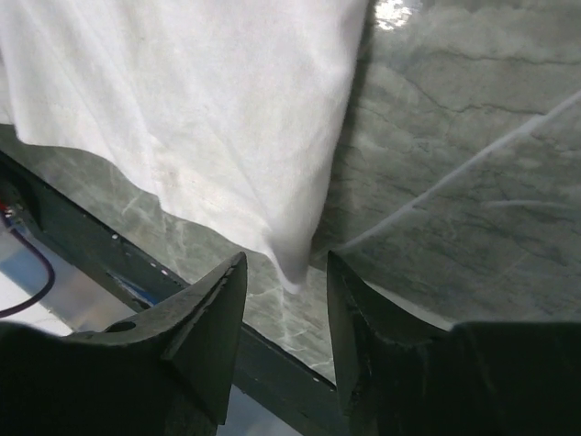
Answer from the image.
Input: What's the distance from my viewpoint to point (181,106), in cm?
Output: 14 centimetres
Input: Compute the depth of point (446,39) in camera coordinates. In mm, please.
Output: 82 millimetres
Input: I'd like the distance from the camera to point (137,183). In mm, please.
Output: 194 millimetres
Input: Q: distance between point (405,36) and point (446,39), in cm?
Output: 1 centimetre
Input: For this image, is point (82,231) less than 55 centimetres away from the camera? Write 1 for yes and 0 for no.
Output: 1
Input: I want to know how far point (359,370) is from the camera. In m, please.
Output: 0.07 metres
